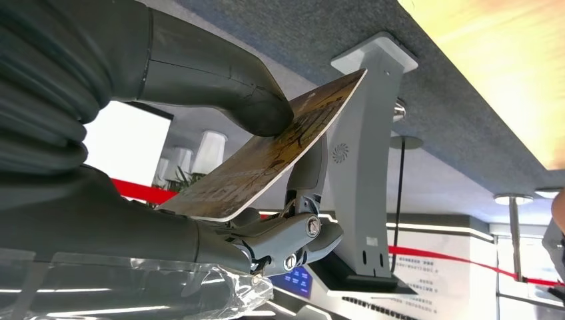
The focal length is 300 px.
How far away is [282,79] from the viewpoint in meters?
1.784

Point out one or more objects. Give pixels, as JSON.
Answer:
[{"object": "ID card", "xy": [277, 154]}]
